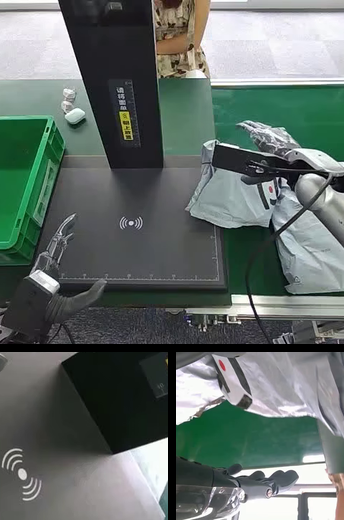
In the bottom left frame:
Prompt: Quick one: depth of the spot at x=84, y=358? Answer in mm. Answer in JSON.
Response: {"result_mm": 396}

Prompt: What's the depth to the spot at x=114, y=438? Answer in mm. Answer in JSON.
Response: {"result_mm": 423}

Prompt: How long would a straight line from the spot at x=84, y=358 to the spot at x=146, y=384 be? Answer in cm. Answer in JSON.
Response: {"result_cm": 8.0}

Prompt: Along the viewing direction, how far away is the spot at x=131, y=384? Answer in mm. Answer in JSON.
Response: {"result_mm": 383}

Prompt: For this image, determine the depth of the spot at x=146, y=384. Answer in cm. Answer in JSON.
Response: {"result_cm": 37.4}

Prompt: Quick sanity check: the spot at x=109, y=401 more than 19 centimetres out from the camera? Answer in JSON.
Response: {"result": true}

